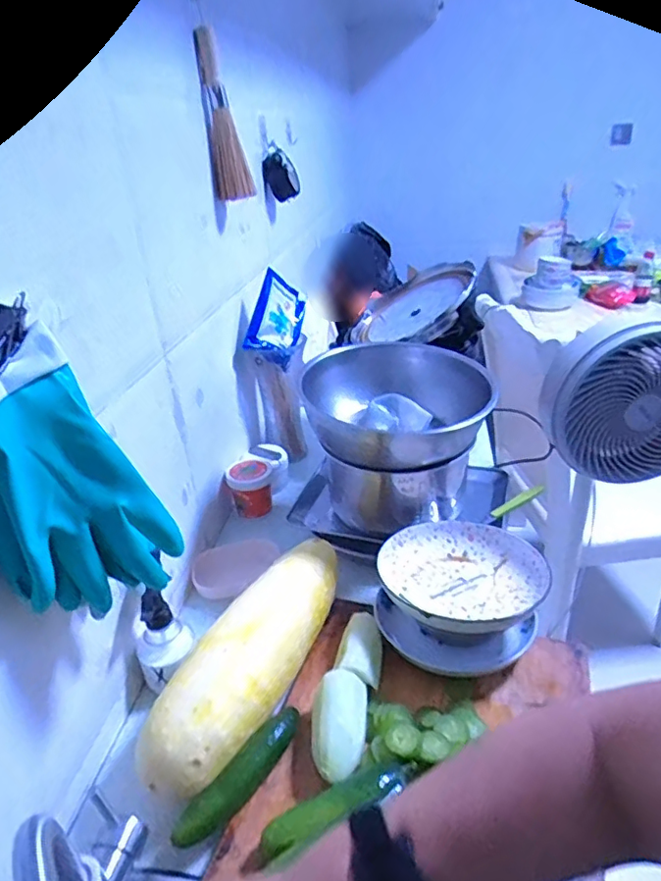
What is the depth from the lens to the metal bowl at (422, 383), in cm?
82.3
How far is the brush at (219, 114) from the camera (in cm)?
85.7
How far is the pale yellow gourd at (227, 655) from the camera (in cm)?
64.3
